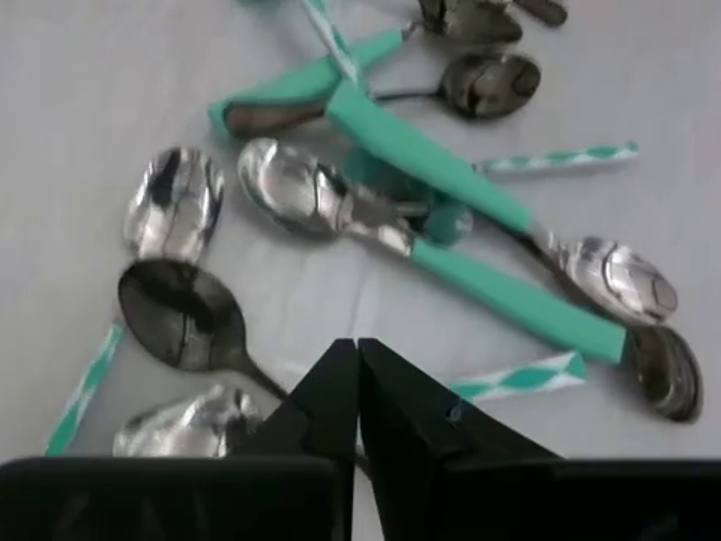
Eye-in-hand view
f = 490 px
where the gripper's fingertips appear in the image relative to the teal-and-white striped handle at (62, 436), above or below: Above
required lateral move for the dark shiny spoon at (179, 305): Left
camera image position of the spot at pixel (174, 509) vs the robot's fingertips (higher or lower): Lower
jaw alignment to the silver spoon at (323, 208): Left by 0.004m, then up by 0.008m
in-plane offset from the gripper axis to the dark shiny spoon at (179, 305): Left by 0.061m, then down by 0.024m
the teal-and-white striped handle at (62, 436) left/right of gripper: Left
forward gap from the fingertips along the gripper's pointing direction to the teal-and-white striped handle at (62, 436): 0.046m
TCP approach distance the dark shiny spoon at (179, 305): 0.079m
